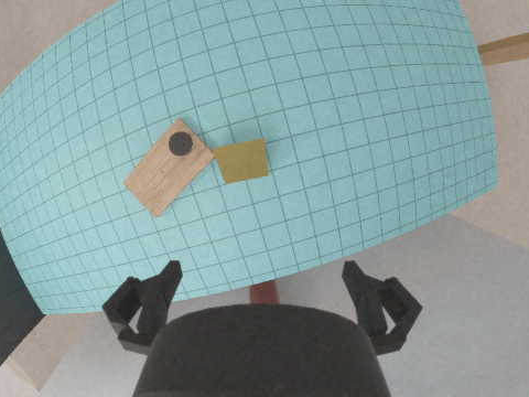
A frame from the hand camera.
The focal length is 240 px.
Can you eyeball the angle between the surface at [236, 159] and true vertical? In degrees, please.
46 degrees
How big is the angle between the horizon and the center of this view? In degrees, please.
76 degrees
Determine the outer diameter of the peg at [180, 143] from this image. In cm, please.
5 cm
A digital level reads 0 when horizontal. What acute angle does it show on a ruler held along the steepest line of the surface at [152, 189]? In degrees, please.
0 degrees
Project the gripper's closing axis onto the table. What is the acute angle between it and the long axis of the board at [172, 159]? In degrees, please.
43 degrees
